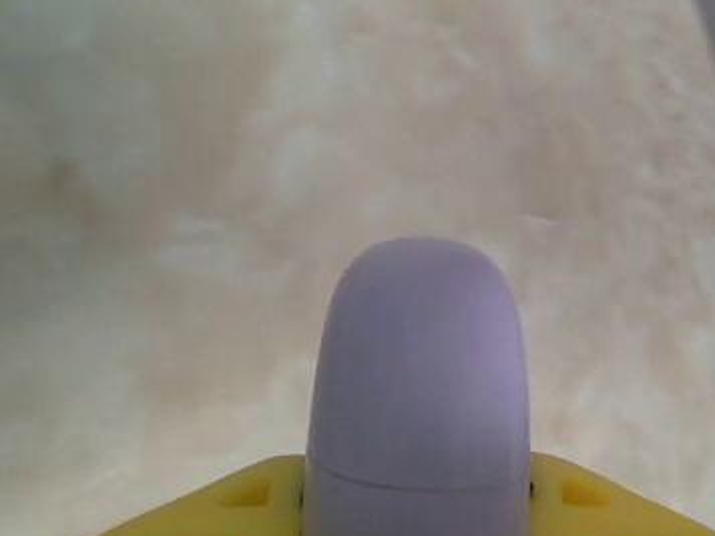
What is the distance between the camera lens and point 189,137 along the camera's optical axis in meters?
0.175

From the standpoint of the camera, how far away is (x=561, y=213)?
27.5 cm

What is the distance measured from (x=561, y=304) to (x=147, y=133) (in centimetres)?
15.3

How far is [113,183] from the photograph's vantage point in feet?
0.526

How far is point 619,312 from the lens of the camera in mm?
288

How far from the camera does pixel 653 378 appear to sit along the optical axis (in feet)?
0.969

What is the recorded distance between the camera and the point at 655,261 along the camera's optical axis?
1.042ft

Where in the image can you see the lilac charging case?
(414, 430)

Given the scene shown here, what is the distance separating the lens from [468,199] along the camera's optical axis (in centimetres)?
24.0

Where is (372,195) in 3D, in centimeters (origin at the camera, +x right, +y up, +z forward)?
(0.4, 2.0, 21.1)

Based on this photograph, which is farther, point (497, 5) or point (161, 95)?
point (497, 5)

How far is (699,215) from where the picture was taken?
1.177 feet

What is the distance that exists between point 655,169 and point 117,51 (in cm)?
24.8

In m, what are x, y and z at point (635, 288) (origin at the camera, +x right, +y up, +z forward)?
(0.108, -0.008, 0.300)

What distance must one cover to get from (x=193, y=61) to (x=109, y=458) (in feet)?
0.288

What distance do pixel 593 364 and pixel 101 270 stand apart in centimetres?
17.5

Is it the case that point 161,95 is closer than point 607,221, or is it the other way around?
point 161,95

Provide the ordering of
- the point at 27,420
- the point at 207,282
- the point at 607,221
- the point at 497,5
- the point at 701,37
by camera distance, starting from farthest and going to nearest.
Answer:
the point at 701,37 → the point at 607,221 → the point at 497,5 → the point at 207,282 → the point at 27,420
